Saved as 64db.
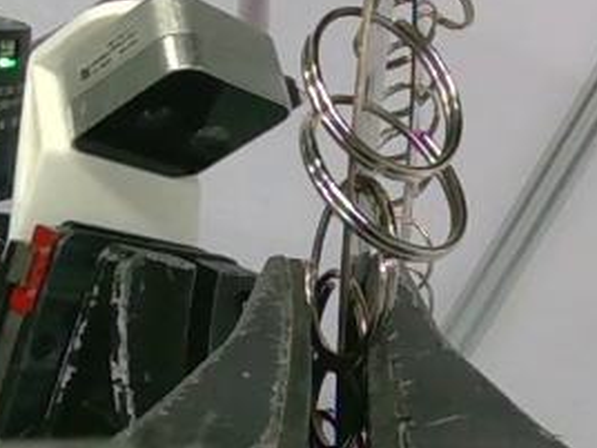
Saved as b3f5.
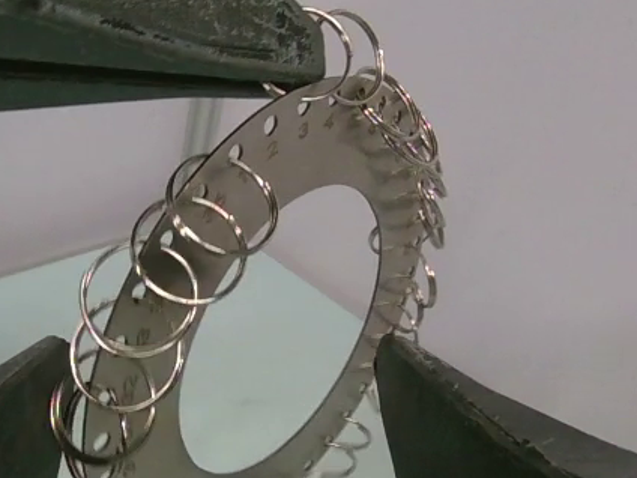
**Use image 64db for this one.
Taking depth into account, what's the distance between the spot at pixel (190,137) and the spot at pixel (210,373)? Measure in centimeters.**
14.4 centimetres

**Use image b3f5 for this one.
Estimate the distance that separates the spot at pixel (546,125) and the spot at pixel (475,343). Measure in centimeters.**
23.2 centimetres

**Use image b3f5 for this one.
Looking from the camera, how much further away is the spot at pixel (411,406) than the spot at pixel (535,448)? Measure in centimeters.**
4.0 centimetres

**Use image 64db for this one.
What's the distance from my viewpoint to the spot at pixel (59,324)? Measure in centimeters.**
22.0 centimetres

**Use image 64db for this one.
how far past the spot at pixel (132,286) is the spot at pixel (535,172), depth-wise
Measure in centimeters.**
73.8 centimetres

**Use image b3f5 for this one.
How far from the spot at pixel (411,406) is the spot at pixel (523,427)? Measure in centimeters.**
3.4 centimetres

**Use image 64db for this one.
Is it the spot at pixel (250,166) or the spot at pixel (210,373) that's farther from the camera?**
The spot at pixel (250,166)

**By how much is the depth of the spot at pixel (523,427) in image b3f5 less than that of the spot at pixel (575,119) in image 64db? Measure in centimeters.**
82.7 centimetres

